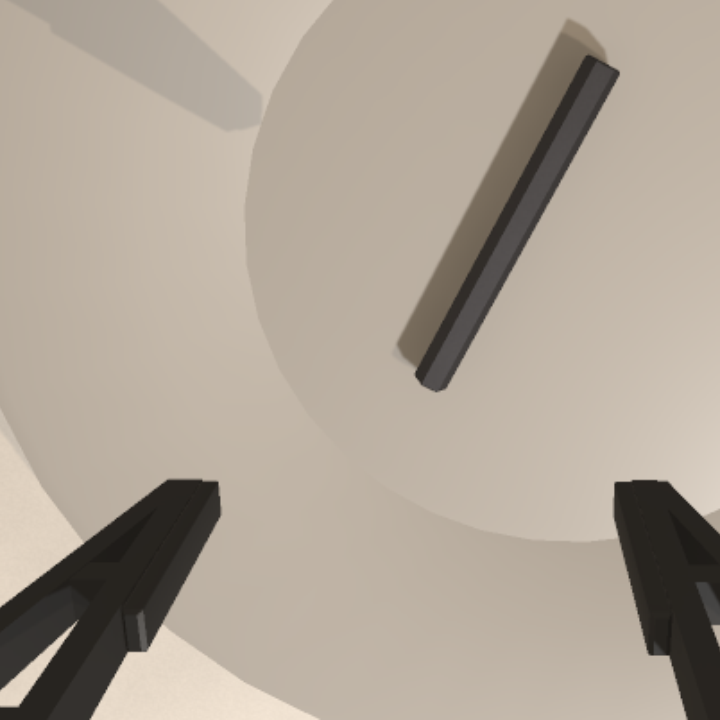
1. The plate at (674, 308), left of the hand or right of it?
Easy: right.
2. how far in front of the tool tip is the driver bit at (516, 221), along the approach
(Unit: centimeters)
Roughly 5.4 cm ahead of the tips.
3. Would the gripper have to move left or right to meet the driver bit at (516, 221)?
Hmm, right.
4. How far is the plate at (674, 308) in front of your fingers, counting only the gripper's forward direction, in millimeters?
About 62 mm along the axis.
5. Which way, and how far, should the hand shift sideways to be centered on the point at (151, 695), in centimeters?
Maybe 6.8 cm left.
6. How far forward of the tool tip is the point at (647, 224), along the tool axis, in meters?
Looks like 0.061 m.
